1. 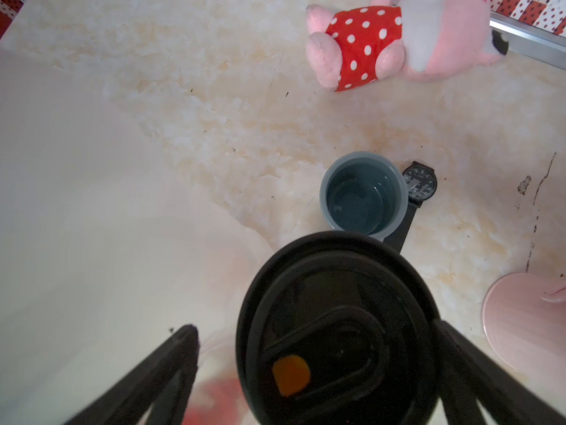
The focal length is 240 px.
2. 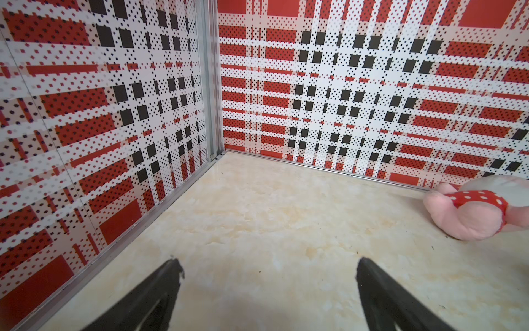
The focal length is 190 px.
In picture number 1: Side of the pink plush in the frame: right.
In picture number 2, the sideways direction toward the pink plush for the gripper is right.
